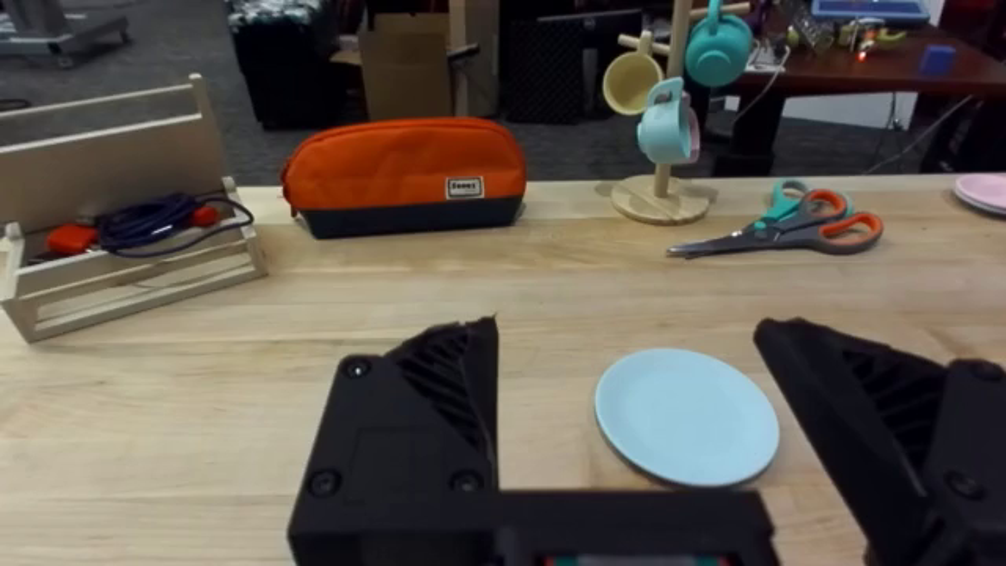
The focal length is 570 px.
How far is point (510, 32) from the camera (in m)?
2.942
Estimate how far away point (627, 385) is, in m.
0.395
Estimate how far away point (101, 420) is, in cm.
38.3
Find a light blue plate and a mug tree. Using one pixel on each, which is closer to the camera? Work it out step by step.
Light blue plate: at (689, 415), depth ≈ 37.4 cm
Mug tree: at (662, 184), depth ≈ 59.5 cm
Compare the depths: 37.4 < 59.5
Closer to the camera: light blue plate
